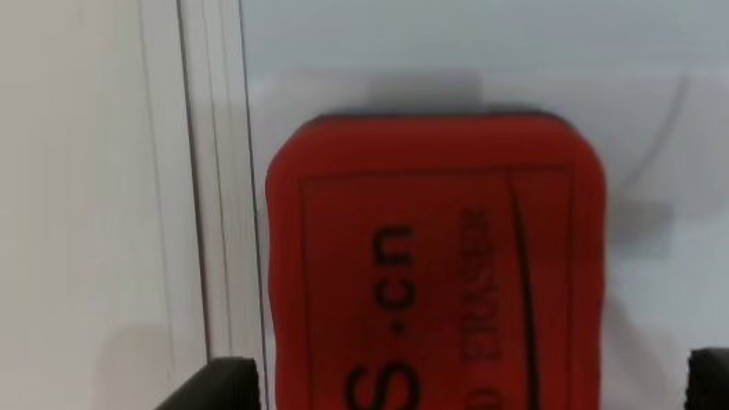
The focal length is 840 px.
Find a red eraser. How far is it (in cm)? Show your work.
Position in the image: (435, 312)
Edge pixels: (272, 307), (601, 307)
Apparent span = 601 - 272 = 329 px
Physical span ~ 5.8 cm
Depth = focal length * physical span / apparent span = 840 * 5.8 / 329 = 14.8 cm
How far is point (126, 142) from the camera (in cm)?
15.8
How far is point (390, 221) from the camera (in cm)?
14.4
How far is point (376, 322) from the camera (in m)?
0.146
